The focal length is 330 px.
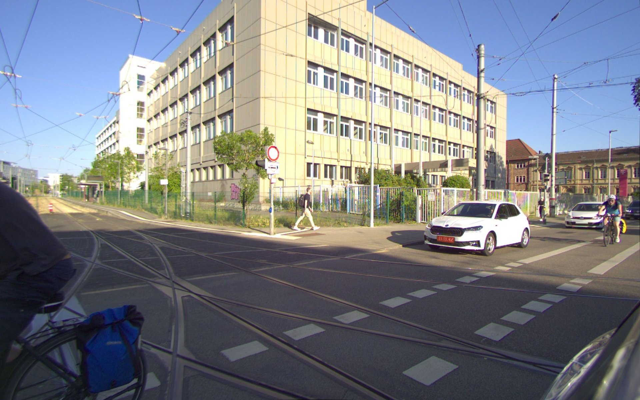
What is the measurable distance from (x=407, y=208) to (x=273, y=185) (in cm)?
1480

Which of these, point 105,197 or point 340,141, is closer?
point 340,141

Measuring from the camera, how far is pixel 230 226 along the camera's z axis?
636 inches

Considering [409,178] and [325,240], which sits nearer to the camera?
[325,240]

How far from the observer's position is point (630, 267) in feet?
23.4

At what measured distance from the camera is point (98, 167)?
4938 centimetres

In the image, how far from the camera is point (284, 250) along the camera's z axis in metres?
9.18

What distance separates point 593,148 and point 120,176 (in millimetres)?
97279

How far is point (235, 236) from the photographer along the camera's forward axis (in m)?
11.9

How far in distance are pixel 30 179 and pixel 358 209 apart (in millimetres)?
20747

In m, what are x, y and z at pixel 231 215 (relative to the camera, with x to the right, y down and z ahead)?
(-4.74, 1.06, 18.71)

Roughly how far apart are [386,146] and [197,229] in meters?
31.4

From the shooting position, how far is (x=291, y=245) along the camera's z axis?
1008cm

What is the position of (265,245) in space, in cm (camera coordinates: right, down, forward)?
(-150, 143, 992)

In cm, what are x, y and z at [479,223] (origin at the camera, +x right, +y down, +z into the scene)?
(422, 67, 852)

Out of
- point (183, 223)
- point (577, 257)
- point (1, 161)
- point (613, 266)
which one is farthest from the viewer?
point (183, 223)

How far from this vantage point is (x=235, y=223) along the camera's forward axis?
1767 cm

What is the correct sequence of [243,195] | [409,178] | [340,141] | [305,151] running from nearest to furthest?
1. [243,195]
2. [409,178]
3. [305,151]
4. [340,141]

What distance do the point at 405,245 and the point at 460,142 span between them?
163 ft

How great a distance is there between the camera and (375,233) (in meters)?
12.5

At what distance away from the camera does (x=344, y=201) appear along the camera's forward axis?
26.2m

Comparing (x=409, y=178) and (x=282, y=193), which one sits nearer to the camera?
(x=409, y=178)

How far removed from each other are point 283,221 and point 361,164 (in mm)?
19121
